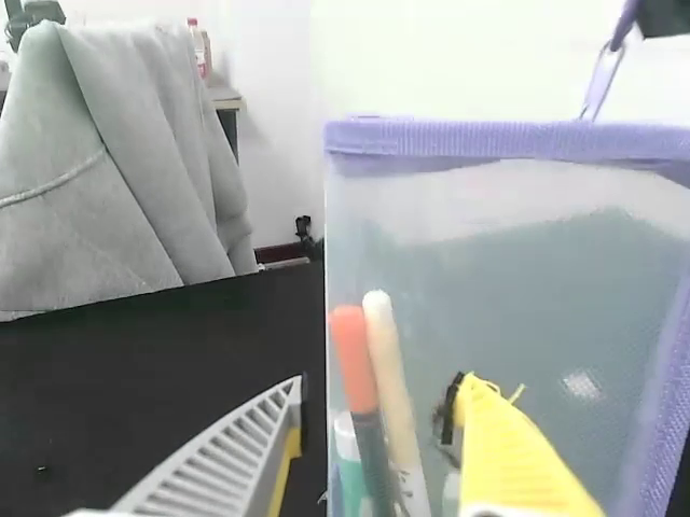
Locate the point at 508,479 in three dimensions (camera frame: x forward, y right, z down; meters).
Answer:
(0.087, 0.031, 0.040)

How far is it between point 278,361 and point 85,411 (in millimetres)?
155

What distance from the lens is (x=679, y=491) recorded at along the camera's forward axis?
0.33m

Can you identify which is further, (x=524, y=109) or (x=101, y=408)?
(x=524, y=109)

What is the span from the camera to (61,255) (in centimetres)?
49.0

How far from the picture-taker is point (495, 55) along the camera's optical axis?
963 millimetres

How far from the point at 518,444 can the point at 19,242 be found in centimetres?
50.5

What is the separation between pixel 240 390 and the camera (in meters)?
0.40

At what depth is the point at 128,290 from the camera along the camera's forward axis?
0.56 meters

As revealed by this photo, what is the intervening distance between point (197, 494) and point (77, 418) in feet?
1.16

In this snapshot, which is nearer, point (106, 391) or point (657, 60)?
point (106, 391)

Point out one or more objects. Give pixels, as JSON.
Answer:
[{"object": "pens", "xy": [364, 367]}]

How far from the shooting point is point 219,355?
438mm

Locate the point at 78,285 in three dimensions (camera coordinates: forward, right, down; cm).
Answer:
(51.5, -26.7, 3.4)

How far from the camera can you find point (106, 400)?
0.39 meters

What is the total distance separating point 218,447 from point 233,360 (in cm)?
35.3

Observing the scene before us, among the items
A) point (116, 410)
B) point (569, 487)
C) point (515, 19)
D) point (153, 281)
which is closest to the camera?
point (569, 487)

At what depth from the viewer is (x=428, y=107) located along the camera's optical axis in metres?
1.18
